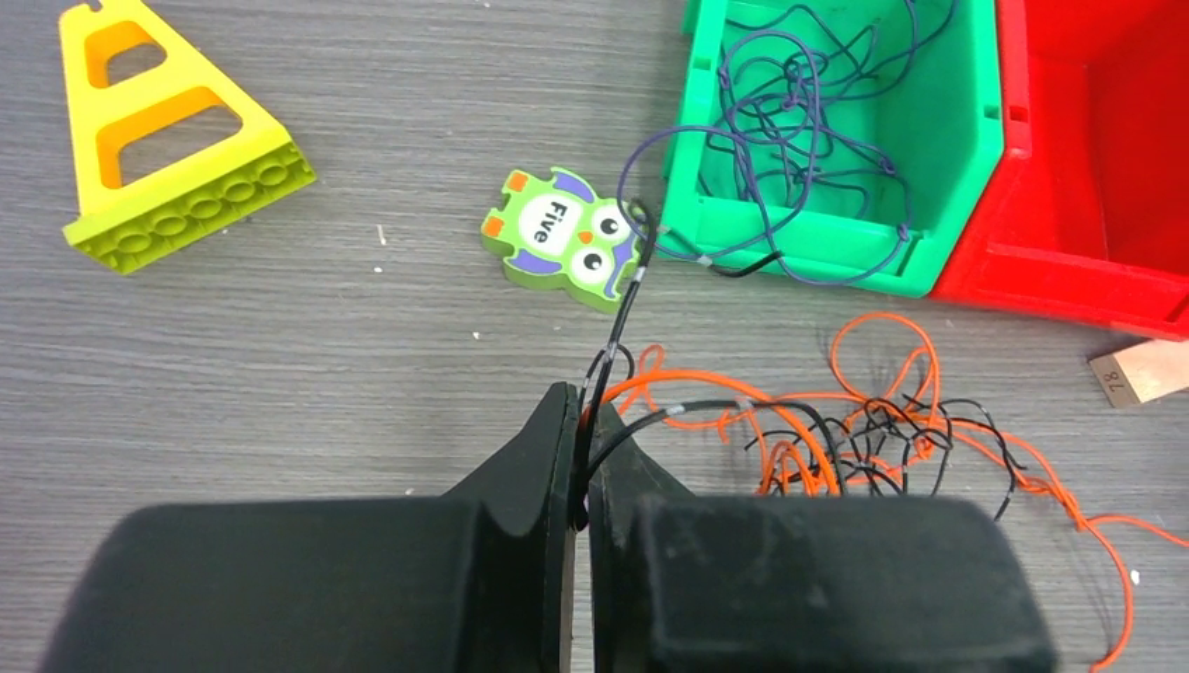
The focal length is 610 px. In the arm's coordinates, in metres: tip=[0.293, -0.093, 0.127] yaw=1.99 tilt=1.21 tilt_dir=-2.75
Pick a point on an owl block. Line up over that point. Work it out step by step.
Owl block: pixel (558, 234)
Spot straight below the gripper: (567, 470)
Offset right in the picture ~ -0.006 m
Offset up in the picture ~ 0.100 m
Picture right, in the arm's axes = (cos(yaw), sin(yaw)) = (cos(1.99), sin(1.99)) = (-0.407, 0.913)
Picture up, in the arm's axes = (-sin(yaw), cos(yaw)) = (-0.913, -0.407)
Move = offset right * picture right + offset up * picture up = -0.006 * (-0.407, 0.913) + 0.100 * (-0.913, -0.407) = (-0.089, -0.046) m
Goal = tip + move = (0.293, -0.093) + (-0.089, -0.046) = (0.204, -0.139) m
Length of the move = sqrt((-0.089)**2 + (-0.046)**2) = 0.100 m
Lined up already (within 0.02 m)? 0.100 >= 0.02, so no
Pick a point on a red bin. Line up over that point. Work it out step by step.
Red bin: pixel (1112, 83)
Spot straight below the gripper: (567, 470)
Offset right in the picture ~ 0.285 m
Offset up in the picture ~ 0.198 m
Picture right, in the arm's axes = (cos(yaw), sin(yaw)) = (cos(1.99), sin(1.99)) = (-0.407, 0.913)
Picture up, in the arm's axes = (-sin(yaw), cos(yaw)) = (-0.913, -0.407)
Move = offset right * picture right + offset up * picture up = 0.285 * (-0.407, 0.913) + 0.198 * (-0.913, -0.407) = (-0.297, 0.180) m
Goal = tip + move = (0.293, -0.093) + (-0.297, 0.180) = (-0.004, 0.087) m
Length of the move = sqrt((-0.297)**2 + 0.180**2) = 0.347 m
Lined up already (within 0.02 m)? 0.347 >= 0.02, so no
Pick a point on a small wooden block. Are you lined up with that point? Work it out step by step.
Small wooden block: pixel (1142, 372)
Spot straight below the gripper: (567, 470)
Offset right in the picture ~ 0.260 m
Offset up in the picture ~ 0.042 m
Picture right, in the arm's axes = (cos(yaw), sin(yaw)) = (cos(1.99), sin(1.99)) = (-0.407, 0.913)
Picture up, in the arm's axes = (-sin(yaw), cos(yaw)) = (-0.913, -0.407)
Move = offset right * picture right + offset up * picture up = 0.260 * (-0.407, 0.913) + 0.042 * (-0.913, -0.407) = (-0.144, 0.220) m
Goal = tip + move = (0.293, -0.093) + (-0.144, 0.220) = (0.149, 0.127) m
Length of the move = sqrt((-0.144)**2 + 0.220**2) = 0.263 m
Lined up (within 0.02 m)? 0.263 >= 0.02, so no
